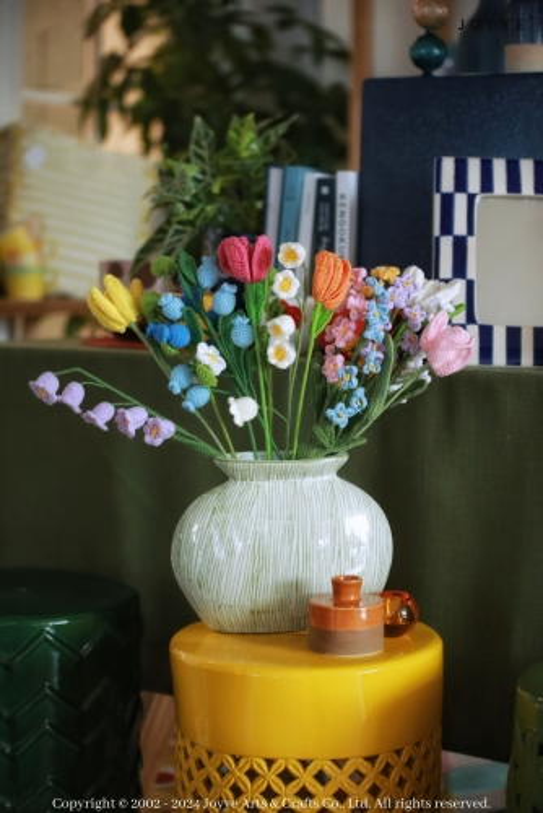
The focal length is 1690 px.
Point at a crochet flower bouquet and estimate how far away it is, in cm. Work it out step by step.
Position in the image: (267, 347)
Edges: (33, 382), (465, 334)
Size in the image = sqrt((465 - 33)^2 + (382 - 334)^2) = 435 px
Physical size ≈ 51.0 cm
Depth = focal length * physical size / size in the image = 1690 * 51.0 / 435 = 198.1 cm
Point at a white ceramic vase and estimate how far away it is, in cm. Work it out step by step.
Position in the image: (277, 543)
Edges: (176, 576), (381, 509)
Size in the image = sqrt((381 - 176)^2 + (576 - 509)^2) = 216 px
Physical size ≈ 25.3 cm
Depth = focal length * physical size / size in the image = 1690 * 25.3 / 216 = 197.9 cm
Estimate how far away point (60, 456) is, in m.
2.494
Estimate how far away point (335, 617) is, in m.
1.908
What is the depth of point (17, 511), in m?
2.546
